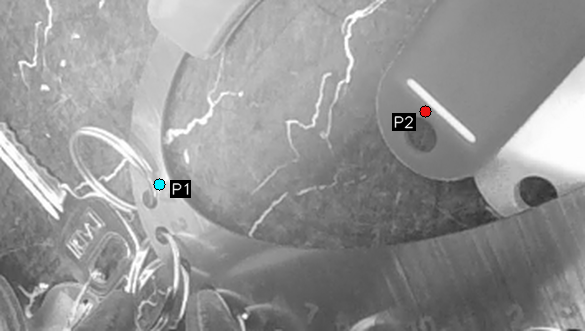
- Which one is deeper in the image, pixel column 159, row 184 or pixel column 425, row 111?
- Pixel column 159, row 184
